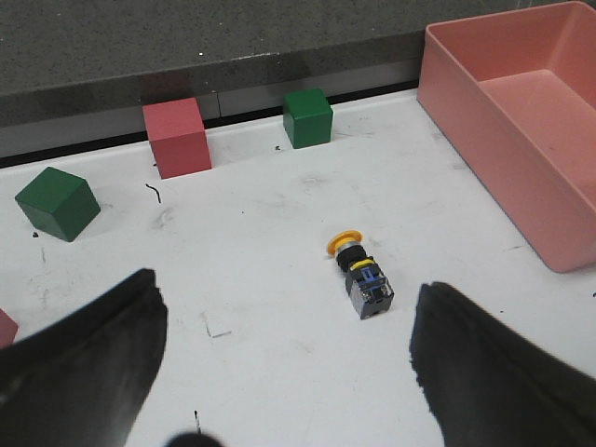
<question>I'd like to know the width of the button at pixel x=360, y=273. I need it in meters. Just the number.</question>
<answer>0.033</answer>
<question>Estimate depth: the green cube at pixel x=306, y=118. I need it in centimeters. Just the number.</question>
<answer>52.4</answer>
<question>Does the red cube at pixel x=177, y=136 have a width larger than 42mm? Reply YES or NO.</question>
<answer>YES.</answer>
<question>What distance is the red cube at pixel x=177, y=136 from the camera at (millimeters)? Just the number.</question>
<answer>480</answer>
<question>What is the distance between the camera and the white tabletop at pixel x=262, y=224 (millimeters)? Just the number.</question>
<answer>481</answer>
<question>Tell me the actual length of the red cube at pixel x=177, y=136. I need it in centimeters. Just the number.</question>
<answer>8.2</answer>
